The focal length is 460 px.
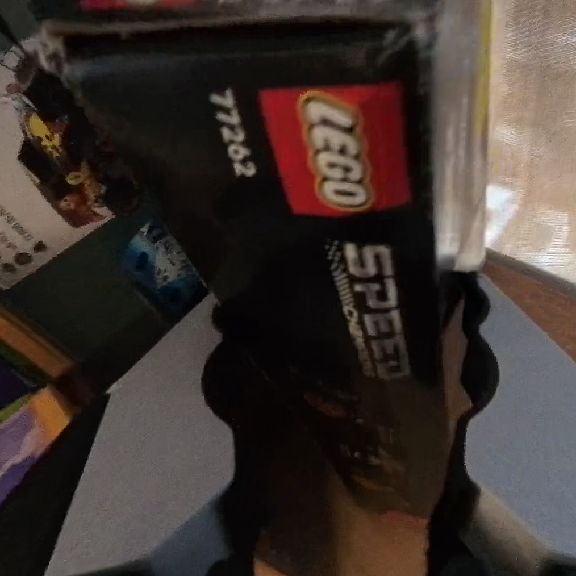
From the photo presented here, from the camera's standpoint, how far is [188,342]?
0.353ft

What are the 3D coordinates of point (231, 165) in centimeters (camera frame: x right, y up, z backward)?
(-0.8, 1.8, -7.4)

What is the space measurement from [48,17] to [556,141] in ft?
0.897

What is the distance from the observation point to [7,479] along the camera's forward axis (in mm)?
117

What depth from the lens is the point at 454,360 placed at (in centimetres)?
11.6

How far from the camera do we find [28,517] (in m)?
0.071

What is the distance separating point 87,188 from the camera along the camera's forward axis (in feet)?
0.527

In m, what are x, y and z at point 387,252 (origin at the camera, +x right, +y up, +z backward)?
(0.018, 0.006, -0.077)

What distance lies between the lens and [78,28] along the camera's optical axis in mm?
71

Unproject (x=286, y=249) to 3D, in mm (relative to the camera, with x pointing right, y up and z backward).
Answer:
(1, 6, -84)

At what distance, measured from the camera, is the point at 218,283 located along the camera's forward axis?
102 mm

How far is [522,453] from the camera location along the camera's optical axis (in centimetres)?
6.9

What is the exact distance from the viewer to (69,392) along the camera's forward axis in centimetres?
17.9
